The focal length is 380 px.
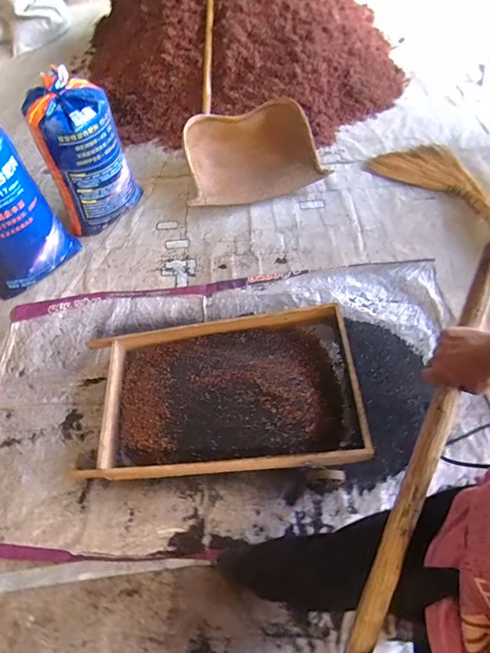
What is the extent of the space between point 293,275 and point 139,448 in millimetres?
915

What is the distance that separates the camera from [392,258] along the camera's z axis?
1646mm

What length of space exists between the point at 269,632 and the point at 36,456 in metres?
0.897

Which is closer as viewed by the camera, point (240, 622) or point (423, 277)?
point (240, 622)

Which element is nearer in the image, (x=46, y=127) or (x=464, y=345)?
(x=464, y=345)

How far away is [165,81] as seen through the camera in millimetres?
2023

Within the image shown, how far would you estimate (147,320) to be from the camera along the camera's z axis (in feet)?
5.121

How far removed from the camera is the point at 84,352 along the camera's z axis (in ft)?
4.928

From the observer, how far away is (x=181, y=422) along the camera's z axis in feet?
4.080

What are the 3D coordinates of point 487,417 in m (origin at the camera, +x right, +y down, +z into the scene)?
(0.773, 0.291, 1.320)

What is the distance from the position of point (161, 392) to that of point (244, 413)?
31.1 centimetres

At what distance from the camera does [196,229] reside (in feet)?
5.802

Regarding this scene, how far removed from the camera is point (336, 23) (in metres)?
2.006

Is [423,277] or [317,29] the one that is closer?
[423,277]

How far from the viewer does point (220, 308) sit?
1584 mm

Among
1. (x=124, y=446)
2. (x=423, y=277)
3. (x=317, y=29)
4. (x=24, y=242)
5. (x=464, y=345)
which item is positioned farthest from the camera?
(x=317, y=29)

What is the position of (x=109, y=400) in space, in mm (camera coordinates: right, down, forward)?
(-485, 262, 1326)

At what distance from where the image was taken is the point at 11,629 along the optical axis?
1.052 metres

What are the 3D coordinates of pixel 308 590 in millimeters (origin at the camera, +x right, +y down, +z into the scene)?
(137, 593, 896)

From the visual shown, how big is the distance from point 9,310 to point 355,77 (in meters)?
2.125

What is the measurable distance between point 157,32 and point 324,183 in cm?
118.2

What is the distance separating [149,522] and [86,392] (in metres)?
0.522

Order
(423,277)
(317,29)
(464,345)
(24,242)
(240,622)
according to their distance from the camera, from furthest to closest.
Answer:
(317,29) → (423,277) → (24,242) → (240,622) → (464,345)
